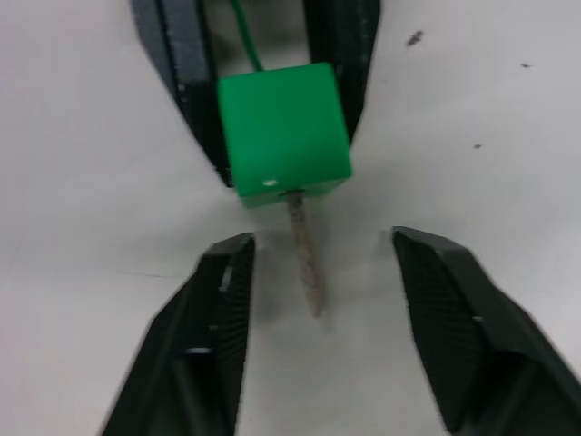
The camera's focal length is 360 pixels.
checking depth order, the spot at pixel (518, 325) or the spot at pixel (339, 64) nearer the camera? Tell me briefly. Looks like the spot at pixel (518, 325).
So which is further, the spot at pixel (477, 163) or the spot at pixel (283, 175)? Tell me briefly. My answer is the spot at pixel (477, 163).
Quick one: depth of the spot at pixel (194, 80)? Measure in cm. Roughly is fine. Tell me briefly. I'd estimate 8 centimetres.
What is the true 3D distance from the spot at pixel (477, 163) to the spot at pixel (339, 64)? Measure in cm. Roughly is fine. Tell me briefly. I'd say 6 centimetres.
